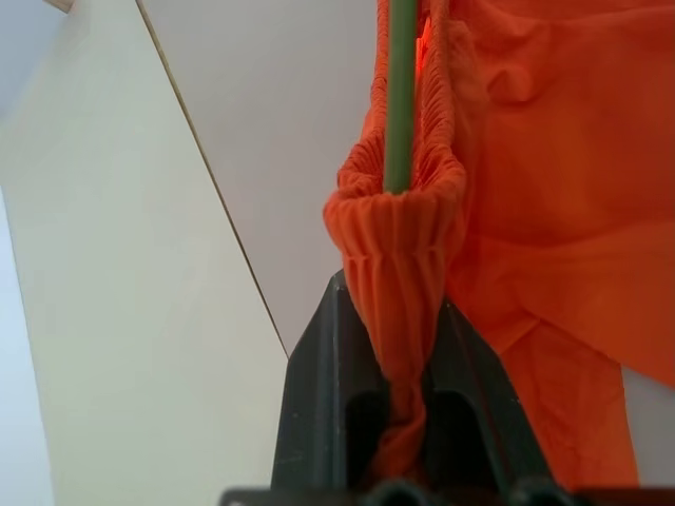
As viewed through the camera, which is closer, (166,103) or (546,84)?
(546,84)

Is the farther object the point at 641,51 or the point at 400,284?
the point at 641,51

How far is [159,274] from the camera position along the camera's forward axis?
1.349 ft

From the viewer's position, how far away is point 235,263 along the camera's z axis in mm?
353

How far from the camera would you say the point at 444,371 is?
0.06m

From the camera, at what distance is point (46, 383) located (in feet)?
1.73

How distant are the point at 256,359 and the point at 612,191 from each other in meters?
0.26

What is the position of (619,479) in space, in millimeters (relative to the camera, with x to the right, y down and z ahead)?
(119, 96, 172)

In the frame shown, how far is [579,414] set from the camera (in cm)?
18.3

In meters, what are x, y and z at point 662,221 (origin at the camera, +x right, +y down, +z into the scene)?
(0.145, -0.014, 0.182)

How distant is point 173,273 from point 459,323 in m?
0.38

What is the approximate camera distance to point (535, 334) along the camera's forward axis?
19.5 centimetres

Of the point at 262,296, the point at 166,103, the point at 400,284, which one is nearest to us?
the point at 400,284

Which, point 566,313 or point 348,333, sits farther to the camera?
point 566,313

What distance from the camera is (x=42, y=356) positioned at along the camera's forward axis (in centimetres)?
54.1

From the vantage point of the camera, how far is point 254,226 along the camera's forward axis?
34.6 centimetres

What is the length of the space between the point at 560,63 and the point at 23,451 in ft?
2.06

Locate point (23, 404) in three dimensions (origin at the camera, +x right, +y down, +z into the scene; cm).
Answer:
(-37.8, 18.3, 49.5)

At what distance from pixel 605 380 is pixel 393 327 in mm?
172

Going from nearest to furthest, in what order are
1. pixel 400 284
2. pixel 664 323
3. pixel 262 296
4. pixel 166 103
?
pixel 400 284 → pixel 664 323 → pixel 262 296 → pixel 166 103

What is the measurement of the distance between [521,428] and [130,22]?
0.59 m

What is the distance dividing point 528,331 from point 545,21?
157 mm

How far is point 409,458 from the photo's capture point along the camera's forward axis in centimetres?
6.1
